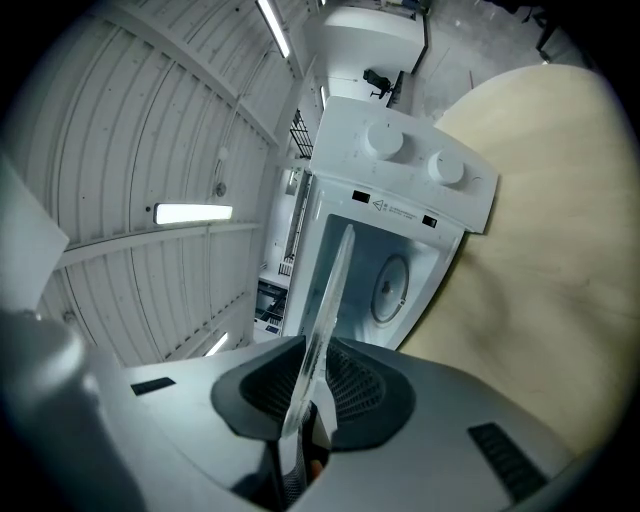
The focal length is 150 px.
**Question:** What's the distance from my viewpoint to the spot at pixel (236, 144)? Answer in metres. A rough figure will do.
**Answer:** Approximately 1.96 metres.

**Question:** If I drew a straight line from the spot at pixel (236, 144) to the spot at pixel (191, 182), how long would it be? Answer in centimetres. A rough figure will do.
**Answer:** Approximately 107 centimetres.

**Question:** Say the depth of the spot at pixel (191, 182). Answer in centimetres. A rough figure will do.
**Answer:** Approximately 150 centimetres.

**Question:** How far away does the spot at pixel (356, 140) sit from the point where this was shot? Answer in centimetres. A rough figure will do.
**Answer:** Approximately 14 centimetres.

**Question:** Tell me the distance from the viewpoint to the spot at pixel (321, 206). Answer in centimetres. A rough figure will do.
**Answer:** Approximately 20 centimetres.

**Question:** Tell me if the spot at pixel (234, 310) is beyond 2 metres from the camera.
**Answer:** Yes.

